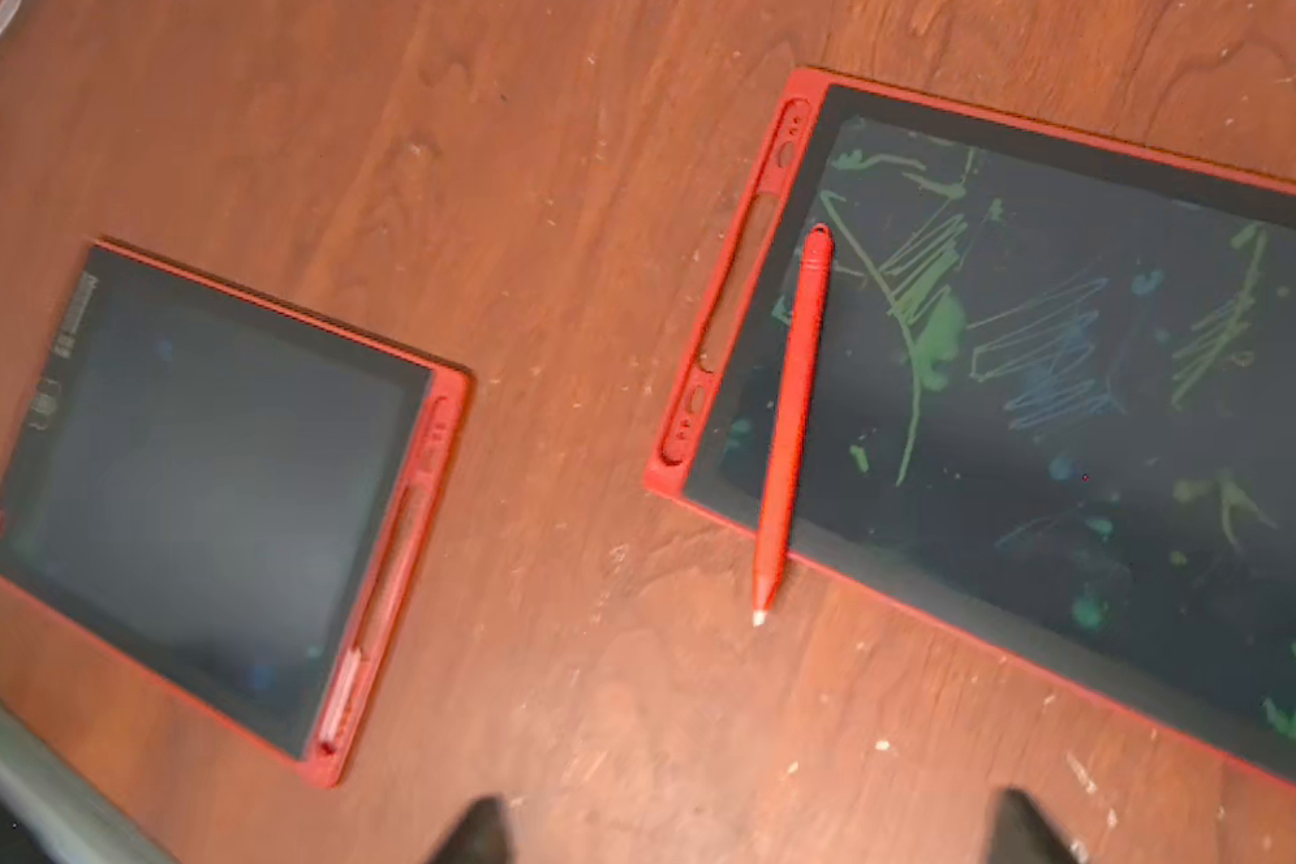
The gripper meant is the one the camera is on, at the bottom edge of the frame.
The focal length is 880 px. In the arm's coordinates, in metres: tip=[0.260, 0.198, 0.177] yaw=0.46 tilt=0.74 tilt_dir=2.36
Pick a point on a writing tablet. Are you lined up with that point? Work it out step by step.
Writing tablet: at (1105, 421)
Going straight down, the gripper lands at: (939, 679)
Offset right in the picture ≈ 0.050 m
Offset up in the picture ≈ 0.067 m
Picture right, in the arm's axes = (cos(yaw), sin(yaw)) = (cos(0.46), sin(0.46)) = (0.896, 0.444)
Picture up, in the arm's axes = (-sin(yaw), cos(yaw)) = (-0.444, 0.896)
Move = offset right × picture right + offset up × picture up = 0.050 × (0.896, 0.444) + 0.067 × (-0.444, 0.896) = (0.015, 0.082) m
Goal = tip + move = (0.260, 0.198) + (0.015, 0.082) = (0.275, 0.280) m
Distance to move = √(0.015² + 0.082²) = 0.083 m
Lined up (within 0.02 m)? 0.083 ≥ 0.02, so no
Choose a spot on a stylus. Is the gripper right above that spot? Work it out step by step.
Stylus: at (788, 421)
Going straight down, the gripper lands at: (939, 679)
Offset right in the picture ≈ -0.044 m
Offset up in the picture ≈ 0.071 m
Picture right, in the arm's axes = (cos(yaw), sin(yaw)) = (cos(0.46), sin(0.46)) = (0.896, 0.444)
Picture up, in the arm's axes = (-sin(yaw), cos(yaw)) = (-0.444, 0.896)
Move = offset right × picture right + offset up × picture up = -0.044 × (0.896, 0.444) + 0.071 × (-0.444, 0.896) = (-0.071, 0.044) m
Goal = tip + move = (0.260, 0.198) + (-0.071, 0.044) = (0.189, 0.242) m
Distance to move = √((-0.071)² + 0.044²) = 0.084 m
Lined up (within 0.02 m)? 0.084 ≥ 0.02, so no
